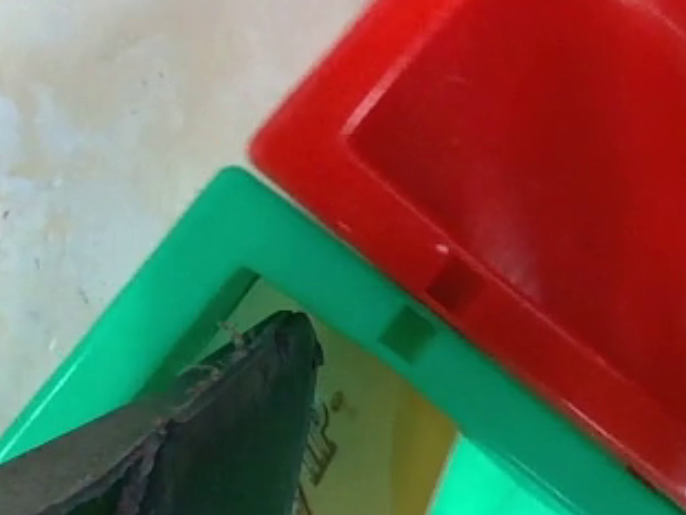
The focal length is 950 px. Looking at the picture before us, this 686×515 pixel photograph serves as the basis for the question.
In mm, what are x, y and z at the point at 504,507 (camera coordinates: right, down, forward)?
(38, 58, 221)

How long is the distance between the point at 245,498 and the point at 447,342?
1.59 inches

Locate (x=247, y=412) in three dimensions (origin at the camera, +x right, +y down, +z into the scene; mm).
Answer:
(-11, 19, 121)

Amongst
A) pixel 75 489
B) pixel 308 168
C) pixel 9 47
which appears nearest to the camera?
pixel 75 489

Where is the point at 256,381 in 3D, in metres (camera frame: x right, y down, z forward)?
(-0.010, 0.016, 0.126)

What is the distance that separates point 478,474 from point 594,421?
7.8 cm

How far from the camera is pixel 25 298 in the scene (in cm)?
20.8

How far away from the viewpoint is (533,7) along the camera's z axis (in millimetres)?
209

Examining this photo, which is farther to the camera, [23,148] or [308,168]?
[23,148]

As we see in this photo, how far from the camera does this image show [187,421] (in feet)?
0.343

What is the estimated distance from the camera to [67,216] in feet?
0.679

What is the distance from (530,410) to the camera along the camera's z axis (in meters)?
0.147

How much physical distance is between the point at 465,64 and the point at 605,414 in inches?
3.70

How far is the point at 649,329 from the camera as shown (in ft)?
0.719

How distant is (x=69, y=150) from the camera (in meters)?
0.206

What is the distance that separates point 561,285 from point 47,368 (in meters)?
0.110

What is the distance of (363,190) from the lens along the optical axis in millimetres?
143

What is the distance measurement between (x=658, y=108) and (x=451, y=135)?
5.1 centimetres

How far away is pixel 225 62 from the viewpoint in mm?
207

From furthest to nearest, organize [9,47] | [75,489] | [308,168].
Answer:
[9,47] → [308,168] → [75,489]

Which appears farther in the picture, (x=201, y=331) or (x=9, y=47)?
(x=9, y=47)
